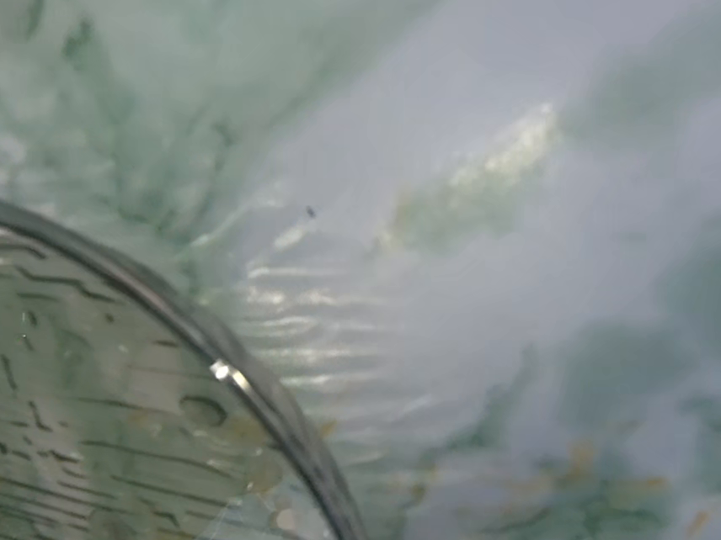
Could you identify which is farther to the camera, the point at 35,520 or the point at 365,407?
the point at 35,520

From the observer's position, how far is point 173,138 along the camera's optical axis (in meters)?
0.078

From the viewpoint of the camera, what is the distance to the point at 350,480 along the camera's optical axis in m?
0.085

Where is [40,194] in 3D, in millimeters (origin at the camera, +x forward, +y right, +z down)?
(91, -50, -11)

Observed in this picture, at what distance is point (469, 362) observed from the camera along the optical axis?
71mm

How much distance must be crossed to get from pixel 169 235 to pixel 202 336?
15 mm

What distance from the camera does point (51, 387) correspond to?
0.345 ft

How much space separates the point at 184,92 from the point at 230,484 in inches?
2.34

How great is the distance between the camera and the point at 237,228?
7.9 cm

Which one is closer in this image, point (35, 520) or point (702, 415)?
point (702, 415)

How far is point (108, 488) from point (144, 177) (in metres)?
0.061

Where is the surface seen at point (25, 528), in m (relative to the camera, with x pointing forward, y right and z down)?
(0.123, -0.074, 0.054)

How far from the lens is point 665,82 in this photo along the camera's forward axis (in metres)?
0.055

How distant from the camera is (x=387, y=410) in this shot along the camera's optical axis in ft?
0.256

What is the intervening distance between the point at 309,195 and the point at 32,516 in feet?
0.327

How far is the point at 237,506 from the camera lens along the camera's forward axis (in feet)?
0.317

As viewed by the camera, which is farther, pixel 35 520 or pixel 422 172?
pixel 35 520

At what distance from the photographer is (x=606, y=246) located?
0.061 metres

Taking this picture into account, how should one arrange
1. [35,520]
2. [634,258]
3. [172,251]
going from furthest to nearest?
[35,520] → [172,251] → [634,258]

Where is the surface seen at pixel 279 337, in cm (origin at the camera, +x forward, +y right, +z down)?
(8.2, -1.1, 0.9)

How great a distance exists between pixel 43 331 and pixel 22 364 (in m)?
0.010

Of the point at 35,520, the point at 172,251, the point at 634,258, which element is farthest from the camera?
the point at 35,520
